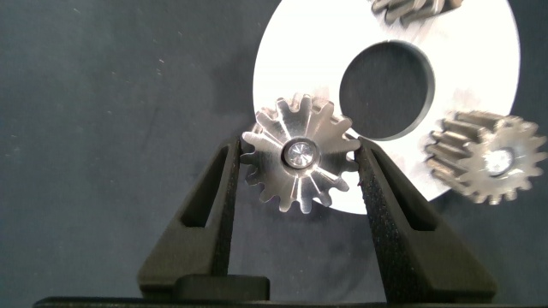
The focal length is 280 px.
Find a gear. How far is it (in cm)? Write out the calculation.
Pixel: (300, 162)
Edges: (298, 203), (303, 96)
Size in the image = sqrt((303 - 298)^2 + (203 - 96)^2) = 107 px
Physical size ≈ 4.6 cm
Distance from the camera = focal length * physical size / size in the image = 280 * 4.6 / 107 = 12.0 cm
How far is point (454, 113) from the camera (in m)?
0.154
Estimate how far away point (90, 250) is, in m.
0.165
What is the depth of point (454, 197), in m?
0.173
